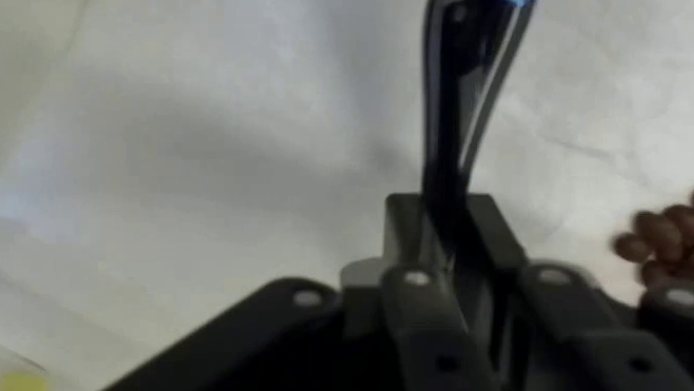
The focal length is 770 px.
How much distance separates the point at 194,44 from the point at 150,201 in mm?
50

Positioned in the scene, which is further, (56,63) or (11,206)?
(11,206)

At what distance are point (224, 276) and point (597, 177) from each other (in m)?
0.10

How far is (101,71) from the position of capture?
181mm

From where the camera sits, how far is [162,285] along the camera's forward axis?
0.727ft

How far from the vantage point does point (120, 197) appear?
20.4 centimetres

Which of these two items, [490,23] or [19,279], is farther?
[19,279]

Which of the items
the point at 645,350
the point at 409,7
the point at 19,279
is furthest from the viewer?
the point at 19,279

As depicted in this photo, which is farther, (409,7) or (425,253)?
(409,7)

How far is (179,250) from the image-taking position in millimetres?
213

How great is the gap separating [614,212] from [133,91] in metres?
0.12

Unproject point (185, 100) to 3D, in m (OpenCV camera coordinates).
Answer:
(-0.039, -0.023, 0.184)

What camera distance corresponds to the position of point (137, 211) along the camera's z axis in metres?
0.21

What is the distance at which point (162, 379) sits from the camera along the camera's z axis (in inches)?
3.96

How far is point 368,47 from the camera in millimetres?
172

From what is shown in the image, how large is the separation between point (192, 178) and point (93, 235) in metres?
0.04

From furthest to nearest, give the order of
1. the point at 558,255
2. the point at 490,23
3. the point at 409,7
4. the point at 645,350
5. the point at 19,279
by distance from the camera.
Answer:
the point at 19,279 > the point at 558,255 > the point at 409,7 > the point at 490,23 > the point at 645,350

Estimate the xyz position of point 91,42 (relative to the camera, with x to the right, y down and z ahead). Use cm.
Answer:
(-6.0, -3.6, 17.7)

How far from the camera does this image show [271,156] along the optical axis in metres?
0.19

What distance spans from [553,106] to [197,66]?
0.08 meters

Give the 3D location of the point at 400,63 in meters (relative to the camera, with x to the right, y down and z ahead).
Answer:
(0.012, -0.030, 0.173)

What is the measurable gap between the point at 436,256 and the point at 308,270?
2.58 inches

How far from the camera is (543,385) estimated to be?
0.12 m
